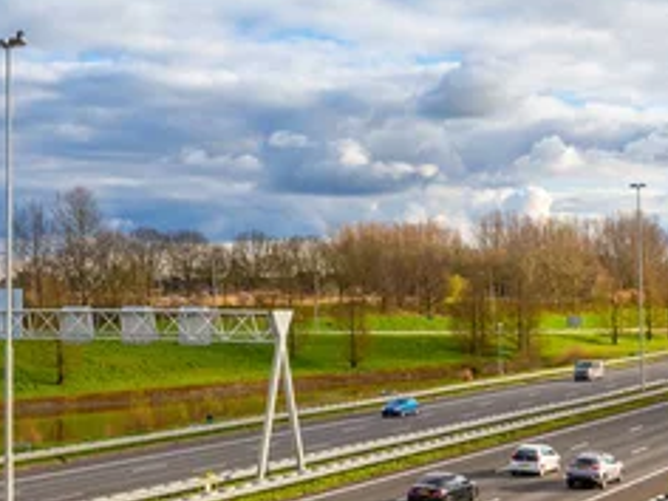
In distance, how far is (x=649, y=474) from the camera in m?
44.1

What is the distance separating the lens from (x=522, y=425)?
5825 centimetres

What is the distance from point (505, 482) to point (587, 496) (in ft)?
14.1

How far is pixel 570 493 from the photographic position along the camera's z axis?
39927 mm

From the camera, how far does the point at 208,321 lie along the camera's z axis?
4568cm

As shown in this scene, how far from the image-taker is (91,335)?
46.0 metres

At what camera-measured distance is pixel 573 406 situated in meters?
66.9

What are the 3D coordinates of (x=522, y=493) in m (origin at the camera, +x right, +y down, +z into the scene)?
(6.78, 8.75, 40.23)

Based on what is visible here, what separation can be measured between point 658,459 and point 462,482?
13.6 m

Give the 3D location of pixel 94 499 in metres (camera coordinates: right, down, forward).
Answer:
(-8.15, 8.59, 39.78)

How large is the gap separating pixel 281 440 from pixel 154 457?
645 cm

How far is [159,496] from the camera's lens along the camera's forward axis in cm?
3909

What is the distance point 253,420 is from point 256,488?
26.9 meters

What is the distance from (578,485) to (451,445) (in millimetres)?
11100

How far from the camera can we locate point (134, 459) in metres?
52.0

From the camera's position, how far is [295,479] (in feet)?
135

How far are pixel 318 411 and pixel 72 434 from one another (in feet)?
48.3

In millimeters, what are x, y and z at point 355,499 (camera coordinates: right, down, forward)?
(790, 8751, 39785)
